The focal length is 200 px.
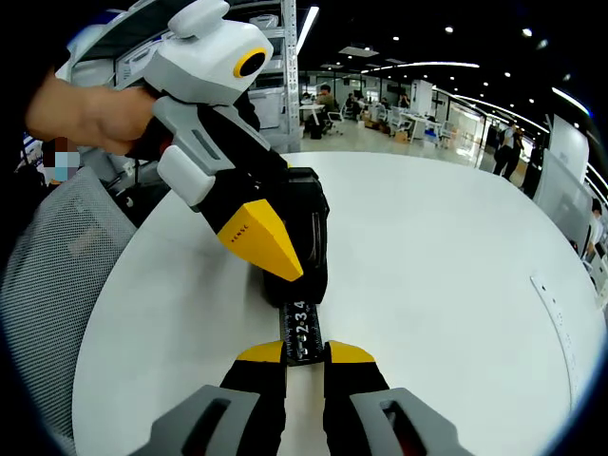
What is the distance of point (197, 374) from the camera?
0.102 m

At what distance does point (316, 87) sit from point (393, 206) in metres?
5.493

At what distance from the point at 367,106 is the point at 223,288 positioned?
5.469 metres

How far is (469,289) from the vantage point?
0.148 metres

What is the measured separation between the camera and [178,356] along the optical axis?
110mm

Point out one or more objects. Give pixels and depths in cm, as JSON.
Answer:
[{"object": "tape measure", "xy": [313, 214], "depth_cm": 12.3}]

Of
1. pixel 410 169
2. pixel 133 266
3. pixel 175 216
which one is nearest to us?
pixel 133 266

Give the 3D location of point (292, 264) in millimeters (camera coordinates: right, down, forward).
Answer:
(-7, 12, 105)

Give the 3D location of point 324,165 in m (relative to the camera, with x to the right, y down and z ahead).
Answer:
(0.036, -0.153, 0.380)

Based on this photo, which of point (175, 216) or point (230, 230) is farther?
point (175, 216)

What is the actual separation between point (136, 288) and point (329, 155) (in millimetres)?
450

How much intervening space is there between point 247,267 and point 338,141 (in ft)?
12.060

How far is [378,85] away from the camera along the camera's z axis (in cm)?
401.4

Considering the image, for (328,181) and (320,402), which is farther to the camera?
(328,181)

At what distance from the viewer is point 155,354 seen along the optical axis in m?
0.107

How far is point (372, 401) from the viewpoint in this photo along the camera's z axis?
48 mm

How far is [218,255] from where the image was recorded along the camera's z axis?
7.76 inches

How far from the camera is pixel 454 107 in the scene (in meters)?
3.099
